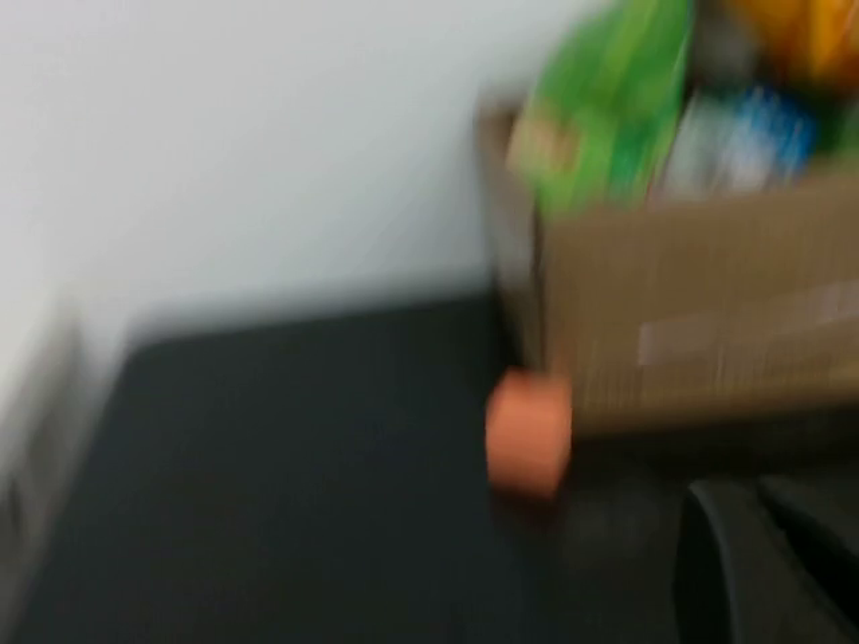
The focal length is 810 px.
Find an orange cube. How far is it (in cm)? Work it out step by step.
Location: (526, 428)
Opposite edges: (486, 435), (571, 435)
Size in pixels = 571 − 486 = 85 px
Real size ≈ 4.5 cm
Depth = focal length × real size ÷ size in pixels = 810 × 4.5 ÷ 85 = 42.9 cm
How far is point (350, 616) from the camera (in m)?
0.35
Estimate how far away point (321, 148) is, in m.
0.58
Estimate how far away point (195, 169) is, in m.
0.58
